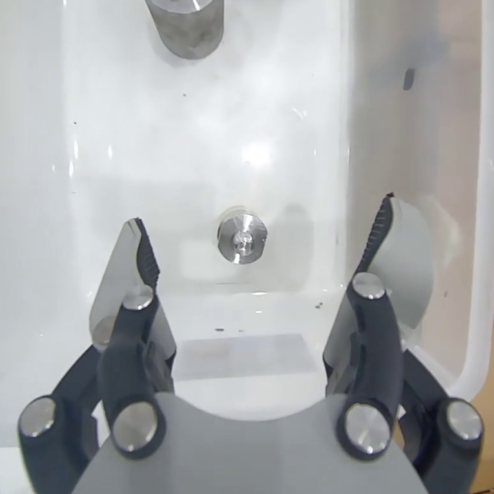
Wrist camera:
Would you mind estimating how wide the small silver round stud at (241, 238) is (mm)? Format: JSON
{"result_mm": 25}
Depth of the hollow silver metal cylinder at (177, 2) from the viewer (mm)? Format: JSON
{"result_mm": 127}
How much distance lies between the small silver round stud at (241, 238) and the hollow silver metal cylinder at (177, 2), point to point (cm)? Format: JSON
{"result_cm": 10.8}
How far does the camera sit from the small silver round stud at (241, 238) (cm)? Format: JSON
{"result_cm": 15.4}
